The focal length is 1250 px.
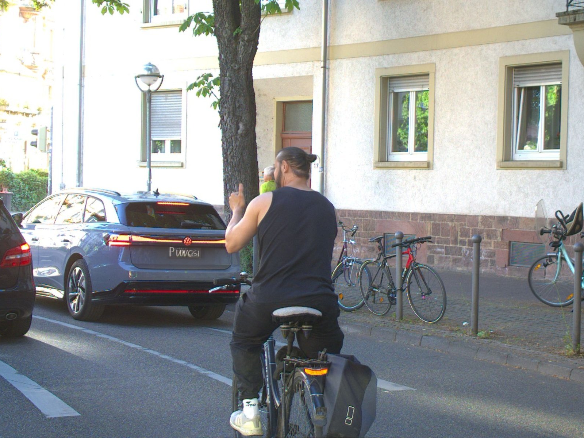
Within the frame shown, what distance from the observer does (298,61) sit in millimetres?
24382

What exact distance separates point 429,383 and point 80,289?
5675 millimetres

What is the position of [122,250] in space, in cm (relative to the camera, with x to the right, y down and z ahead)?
(-187, 35, 1381)

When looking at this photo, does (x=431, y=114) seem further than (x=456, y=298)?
Yes

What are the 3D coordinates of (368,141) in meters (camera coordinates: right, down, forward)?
(1.40, -1.42, 23.00)

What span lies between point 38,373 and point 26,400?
1260 millimetres

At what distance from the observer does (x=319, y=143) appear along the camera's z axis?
82.2ft

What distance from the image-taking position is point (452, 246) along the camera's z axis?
21277 millimetres

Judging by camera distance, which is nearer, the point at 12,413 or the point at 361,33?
the point at 12,413

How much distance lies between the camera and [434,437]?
797 cm

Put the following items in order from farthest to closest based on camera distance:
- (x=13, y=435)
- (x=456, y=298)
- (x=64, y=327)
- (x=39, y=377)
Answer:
(x=456, y=298), (x=64, y=327), (x=39, y=377), (x=13, y=435)

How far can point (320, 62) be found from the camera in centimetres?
2401

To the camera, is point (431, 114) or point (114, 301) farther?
point (431, 114)

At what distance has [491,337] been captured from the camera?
42.2ft

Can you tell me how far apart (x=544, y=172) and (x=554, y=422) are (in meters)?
11.4

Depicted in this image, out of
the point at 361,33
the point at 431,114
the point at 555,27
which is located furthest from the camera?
the point at 431,114

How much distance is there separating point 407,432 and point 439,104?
1397cm

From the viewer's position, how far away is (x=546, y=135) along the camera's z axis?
20.4m

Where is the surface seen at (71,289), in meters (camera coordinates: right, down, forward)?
(-2.62, 0.83, 14.88)

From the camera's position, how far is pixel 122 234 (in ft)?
45.4

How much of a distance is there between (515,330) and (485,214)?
7.34 m

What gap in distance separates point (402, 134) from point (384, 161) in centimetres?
59

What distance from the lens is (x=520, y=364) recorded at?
1157 cm
